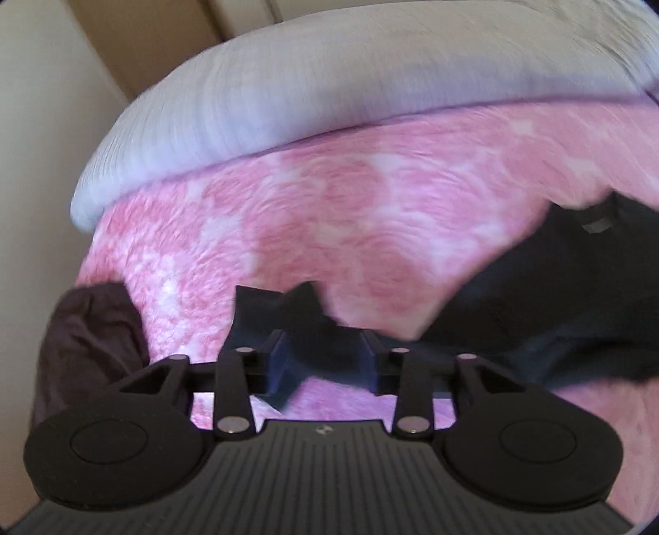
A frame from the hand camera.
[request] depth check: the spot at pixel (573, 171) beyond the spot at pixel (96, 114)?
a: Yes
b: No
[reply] b
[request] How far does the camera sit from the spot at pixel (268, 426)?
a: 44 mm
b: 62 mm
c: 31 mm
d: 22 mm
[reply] b
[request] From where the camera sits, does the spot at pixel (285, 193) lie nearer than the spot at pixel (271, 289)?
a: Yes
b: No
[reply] b
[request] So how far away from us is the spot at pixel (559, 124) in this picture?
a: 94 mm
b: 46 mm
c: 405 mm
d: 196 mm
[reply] c
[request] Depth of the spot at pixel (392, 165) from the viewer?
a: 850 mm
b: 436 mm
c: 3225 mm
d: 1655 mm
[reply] b
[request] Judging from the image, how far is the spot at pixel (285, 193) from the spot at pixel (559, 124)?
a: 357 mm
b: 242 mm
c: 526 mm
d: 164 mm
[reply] c
